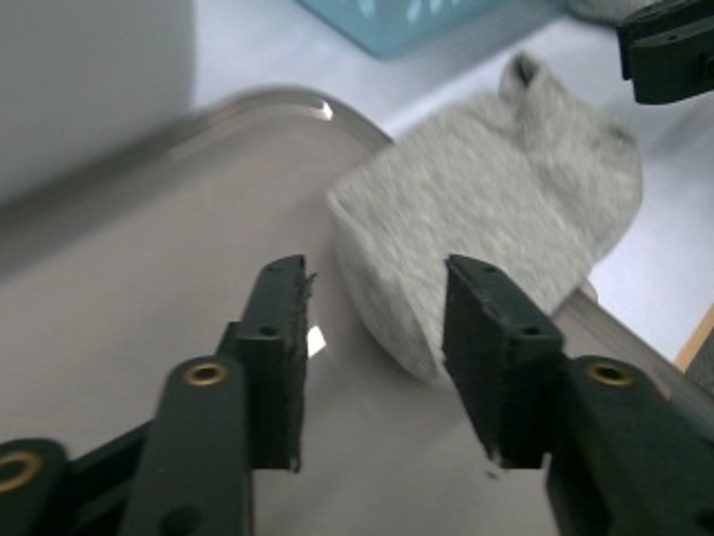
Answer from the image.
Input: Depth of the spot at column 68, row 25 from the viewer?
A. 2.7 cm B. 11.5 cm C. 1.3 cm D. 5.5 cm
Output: B
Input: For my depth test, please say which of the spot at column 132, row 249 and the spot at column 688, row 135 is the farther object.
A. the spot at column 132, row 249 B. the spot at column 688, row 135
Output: B
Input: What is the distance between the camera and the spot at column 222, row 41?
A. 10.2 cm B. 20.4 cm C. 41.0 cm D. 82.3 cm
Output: B
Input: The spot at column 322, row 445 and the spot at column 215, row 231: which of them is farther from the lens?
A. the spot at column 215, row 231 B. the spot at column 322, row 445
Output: A
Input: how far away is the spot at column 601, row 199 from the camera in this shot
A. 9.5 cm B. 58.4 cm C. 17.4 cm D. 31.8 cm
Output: C
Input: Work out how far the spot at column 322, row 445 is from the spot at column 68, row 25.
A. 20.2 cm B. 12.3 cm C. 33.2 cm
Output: B
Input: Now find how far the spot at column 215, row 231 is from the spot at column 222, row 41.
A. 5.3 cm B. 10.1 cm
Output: B
